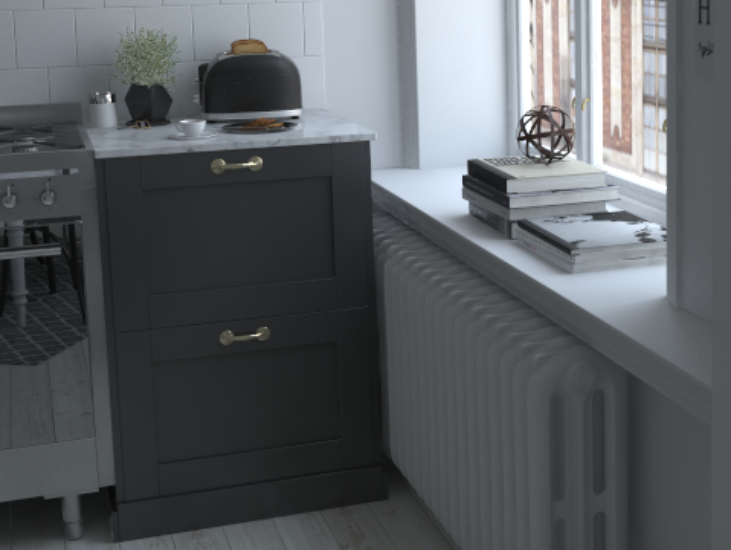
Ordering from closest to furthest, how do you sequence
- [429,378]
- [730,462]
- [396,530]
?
[730,462], [429,378], [396,530]

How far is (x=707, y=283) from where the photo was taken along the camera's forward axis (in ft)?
7.95

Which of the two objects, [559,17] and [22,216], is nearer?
[22,216]

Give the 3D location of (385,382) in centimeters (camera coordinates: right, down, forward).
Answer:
(6, 30, 385)

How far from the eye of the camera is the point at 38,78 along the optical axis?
157 inches

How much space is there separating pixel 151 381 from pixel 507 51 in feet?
4.98

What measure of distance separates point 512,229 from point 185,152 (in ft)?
2.96

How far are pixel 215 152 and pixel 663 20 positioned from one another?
3.92 ft

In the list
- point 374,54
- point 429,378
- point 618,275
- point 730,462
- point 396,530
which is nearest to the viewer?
point 730,462

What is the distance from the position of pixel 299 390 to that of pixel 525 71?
1.24 metres

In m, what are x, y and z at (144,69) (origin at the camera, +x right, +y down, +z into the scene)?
(-0.62, -0.58, 3.88)

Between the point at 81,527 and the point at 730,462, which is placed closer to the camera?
the point at 730,462

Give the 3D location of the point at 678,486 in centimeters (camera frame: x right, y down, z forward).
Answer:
(61, 41, 263)

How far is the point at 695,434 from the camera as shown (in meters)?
2.54

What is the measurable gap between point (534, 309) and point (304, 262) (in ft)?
2.90

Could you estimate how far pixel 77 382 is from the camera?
3597mm

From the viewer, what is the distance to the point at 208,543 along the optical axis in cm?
366

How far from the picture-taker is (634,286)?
106 inches

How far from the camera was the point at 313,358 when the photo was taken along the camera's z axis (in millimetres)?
3745

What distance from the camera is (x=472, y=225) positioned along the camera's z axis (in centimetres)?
336

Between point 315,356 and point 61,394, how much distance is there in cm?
66

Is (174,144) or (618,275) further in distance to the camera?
(174,144)

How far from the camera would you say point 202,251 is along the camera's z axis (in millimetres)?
3606
